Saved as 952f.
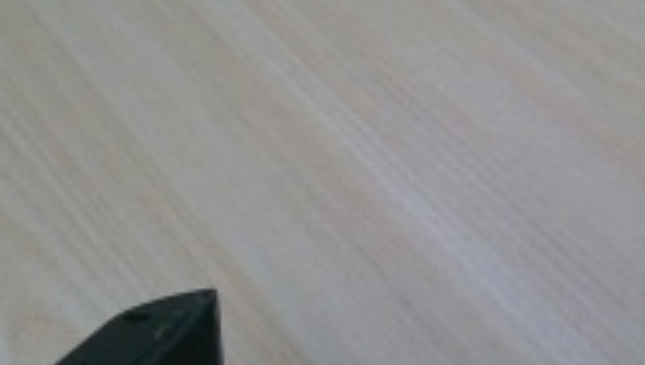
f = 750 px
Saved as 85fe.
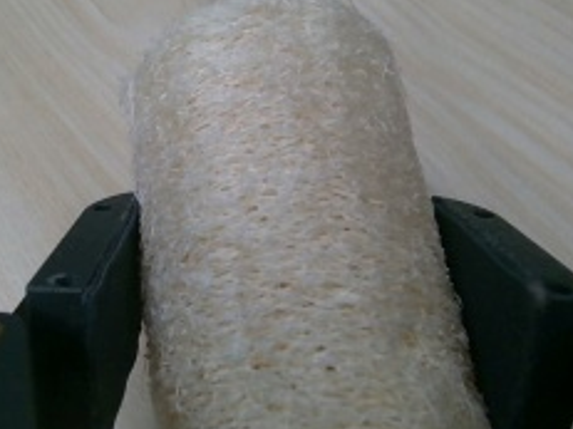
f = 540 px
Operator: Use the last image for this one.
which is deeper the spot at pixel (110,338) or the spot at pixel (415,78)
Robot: the spot at pixel (415,78)
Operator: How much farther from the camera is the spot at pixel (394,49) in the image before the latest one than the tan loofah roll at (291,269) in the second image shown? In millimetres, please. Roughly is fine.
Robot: 120 millimetres
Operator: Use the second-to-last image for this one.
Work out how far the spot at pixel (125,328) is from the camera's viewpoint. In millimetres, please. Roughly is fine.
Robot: 81 millimetres
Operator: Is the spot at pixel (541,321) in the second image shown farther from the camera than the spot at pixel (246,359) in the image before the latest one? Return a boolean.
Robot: false
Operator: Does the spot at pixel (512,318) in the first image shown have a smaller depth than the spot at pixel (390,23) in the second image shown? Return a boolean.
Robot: true
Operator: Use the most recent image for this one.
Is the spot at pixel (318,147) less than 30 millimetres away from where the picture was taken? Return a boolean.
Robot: false
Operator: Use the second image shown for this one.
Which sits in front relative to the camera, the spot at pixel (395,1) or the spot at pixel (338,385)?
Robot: the spot at pixel (338,385)
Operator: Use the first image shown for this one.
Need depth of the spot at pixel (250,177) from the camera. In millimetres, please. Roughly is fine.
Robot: 161 millimetres
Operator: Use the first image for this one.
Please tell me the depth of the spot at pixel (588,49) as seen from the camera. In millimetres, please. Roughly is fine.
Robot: 169 millimetres
